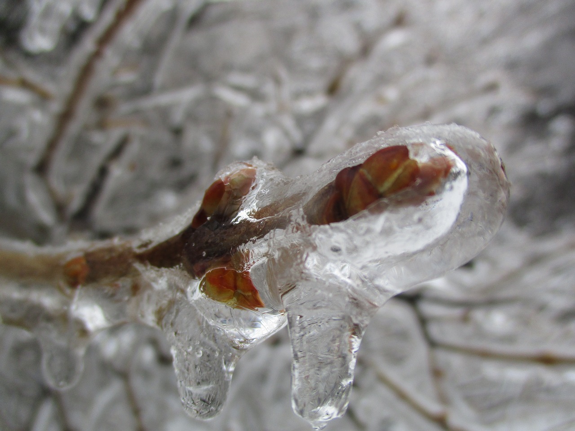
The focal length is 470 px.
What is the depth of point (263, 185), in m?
0.041
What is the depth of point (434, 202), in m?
0.031
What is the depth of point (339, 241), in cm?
3.3
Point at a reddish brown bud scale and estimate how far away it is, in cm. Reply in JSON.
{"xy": [381, 182], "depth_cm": 3.2}
